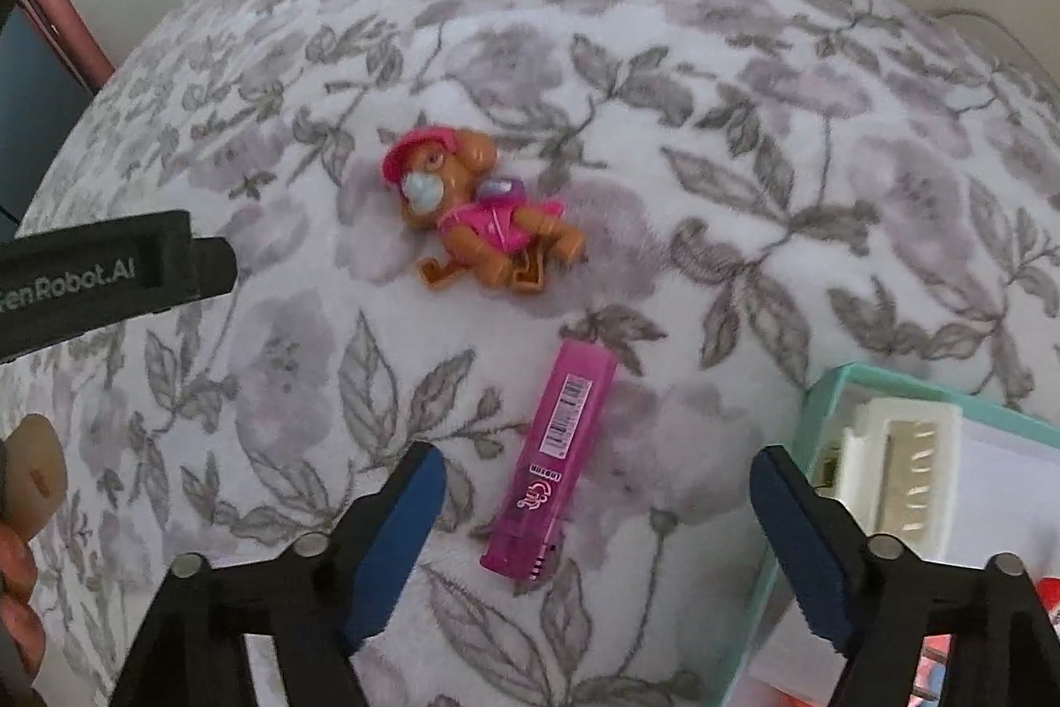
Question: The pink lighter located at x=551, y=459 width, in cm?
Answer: approx. 2.0cm

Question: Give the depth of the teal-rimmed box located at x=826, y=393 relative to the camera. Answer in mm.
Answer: approx. 128mm

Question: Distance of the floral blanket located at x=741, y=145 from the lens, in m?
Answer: approx. 0.194m

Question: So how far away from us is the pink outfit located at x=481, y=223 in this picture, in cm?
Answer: approx. 16.1cm

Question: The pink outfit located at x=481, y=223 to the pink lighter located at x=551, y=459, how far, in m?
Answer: approx. 0.083m

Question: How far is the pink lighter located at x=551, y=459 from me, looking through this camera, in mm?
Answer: approx. 143mm

